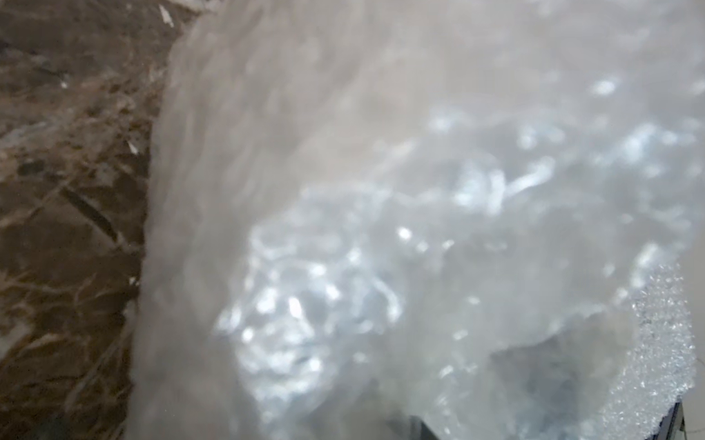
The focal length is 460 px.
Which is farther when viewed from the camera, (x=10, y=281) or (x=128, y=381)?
(x=128, y=381)

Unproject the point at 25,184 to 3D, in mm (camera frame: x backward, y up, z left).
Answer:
(-82, 6, 67)

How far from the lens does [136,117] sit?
101mm

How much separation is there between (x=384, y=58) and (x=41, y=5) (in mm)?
74

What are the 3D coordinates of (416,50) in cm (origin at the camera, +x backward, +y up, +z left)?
(-6.7, 2.2, -0.8)

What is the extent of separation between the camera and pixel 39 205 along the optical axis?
0.276 feet

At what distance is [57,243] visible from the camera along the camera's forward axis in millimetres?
87

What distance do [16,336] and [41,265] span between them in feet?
0.045

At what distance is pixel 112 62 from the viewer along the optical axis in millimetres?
96

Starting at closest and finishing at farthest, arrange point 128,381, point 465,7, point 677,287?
point 465,7 → point 128,381 → point 677,287

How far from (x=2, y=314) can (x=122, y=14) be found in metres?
0.068

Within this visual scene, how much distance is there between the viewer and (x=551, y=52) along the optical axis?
74mm

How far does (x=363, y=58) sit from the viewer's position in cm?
6.6

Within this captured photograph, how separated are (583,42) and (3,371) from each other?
0.113m

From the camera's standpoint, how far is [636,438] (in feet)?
1.405

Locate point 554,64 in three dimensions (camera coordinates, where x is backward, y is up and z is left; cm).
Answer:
(-7.4, 2.1, -2.7)

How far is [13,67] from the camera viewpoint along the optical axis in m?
0.079

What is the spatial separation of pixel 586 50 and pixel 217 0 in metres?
0.088

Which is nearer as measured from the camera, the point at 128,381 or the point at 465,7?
the point at 465,7

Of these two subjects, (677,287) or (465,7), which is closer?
(465,7)

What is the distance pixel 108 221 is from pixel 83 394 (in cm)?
3.6

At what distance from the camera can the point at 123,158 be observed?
0.099 m

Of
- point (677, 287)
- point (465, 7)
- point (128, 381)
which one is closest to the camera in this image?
point (465, 7)
